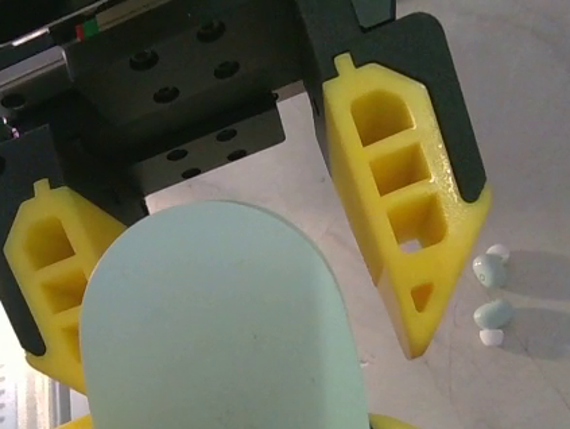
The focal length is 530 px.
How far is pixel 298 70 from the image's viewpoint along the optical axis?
0.142m

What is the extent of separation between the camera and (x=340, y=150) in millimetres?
117

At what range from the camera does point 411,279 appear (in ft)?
0.365

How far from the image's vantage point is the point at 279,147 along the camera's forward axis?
42.2cm

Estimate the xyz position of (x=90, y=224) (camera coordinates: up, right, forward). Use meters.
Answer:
(-0.002, -0.044, 0.116)

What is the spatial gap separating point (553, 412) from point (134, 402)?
28.5 cm

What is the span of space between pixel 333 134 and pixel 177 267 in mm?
56

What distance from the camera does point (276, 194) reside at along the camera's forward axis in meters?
0.403

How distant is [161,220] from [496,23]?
40.1 centimetres

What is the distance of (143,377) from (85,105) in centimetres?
7.9

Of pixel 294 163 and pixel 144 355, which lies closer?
pixel 144 355

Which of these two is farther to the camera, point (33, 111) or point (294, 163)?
point (294, 163)

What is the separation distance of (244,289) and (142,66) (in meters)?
0.072

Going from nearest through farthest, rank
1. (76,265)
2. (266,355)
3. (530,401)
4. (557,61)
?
1. (266,355)
2. (76,265)
3. (530,401)
4. (557,61)

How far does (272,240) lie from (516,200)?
30.9cm

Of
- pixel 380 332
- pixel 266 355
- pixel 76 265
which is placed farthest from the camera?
pixel 380 332

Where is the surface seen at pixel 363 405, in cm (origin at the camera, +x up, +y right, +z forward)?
(-2.6, 1.1, 7.3)

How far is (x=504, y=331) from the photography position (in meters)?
0.317

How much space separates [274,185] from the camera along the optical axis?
0.408 m

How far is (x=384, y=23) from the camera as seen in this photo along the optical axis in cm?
11.6

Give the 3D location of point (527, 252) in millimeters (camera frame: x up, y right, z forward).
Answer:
(-24, 145, 332)

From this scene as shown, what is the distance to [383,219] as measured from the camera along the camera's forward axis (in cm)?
11.1

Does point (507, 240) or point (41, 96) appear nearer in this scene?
point (41, 96)
